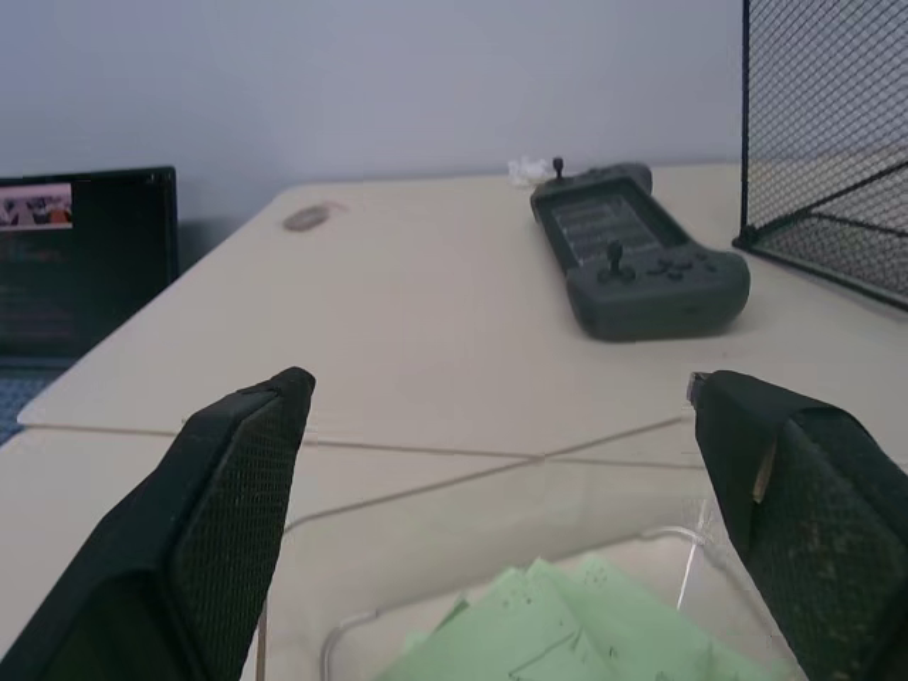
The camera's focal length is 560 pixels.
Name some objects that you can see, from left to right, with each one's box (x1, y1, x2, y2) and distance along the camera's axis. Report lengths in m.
- green paper: [377, 556, 773, 681]; 0.175 m
- crumpled white tissue: [508, 156, 553, 187]; 0.543 m
- gray handheld game controller: [531, 159, 751, 340]; 0.300 m

